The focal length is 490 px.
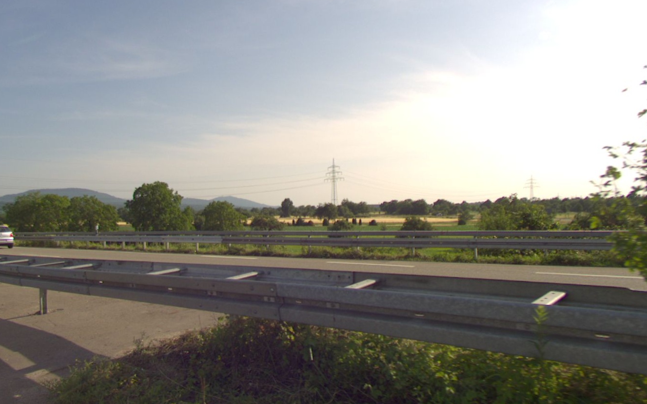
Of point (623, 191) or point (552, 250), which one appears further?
point (552, 250)

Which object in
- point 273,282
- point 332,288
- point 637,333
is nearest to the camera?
point 637,333

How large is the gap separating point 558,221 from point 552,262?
18.5ft

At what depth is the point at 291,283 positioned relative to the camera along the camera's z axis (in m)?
10.1

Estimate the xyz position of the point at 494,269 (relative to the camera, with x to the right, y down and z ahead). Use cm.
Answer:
(461, 181, 1390)

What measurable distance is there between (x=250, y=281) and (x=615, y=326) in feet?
28.3

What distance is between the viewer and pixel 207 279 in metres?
10.8

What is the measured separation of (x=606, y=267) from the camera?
14182 mm

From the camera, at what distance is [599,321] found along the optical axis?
2.57 meters

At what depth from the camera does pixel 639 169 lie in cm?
274

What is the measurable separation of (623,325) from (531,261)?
557 inches

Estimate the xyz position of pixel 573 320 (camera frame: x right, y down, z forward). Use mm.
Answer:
(1263, 596, 2643)

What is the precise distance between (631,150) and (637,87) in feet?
1.13

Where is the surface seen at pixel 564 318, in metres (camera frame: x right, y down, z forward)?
(1.23, 0.59, 2.66)

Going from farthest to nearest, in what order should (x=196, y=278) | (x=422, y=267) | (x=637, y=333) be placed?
(x=422, y=267)
(x=196, y=278)
(x=637, y=333)

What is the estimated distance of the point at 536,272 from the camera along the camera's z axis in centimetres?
1262

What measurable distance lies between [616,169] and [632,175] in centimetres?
15

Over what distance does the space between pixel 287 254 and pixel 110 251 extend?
37.2 feet

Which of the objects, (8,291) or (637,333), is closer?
(637,333)

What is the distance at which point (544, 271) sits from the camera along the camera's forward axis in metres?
13.0

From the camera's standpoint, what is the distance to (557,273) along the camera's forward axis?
476 inches

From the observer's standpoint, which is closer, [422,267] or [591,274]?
[591,274]

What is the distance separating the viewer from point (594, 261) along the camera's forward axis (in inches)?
588
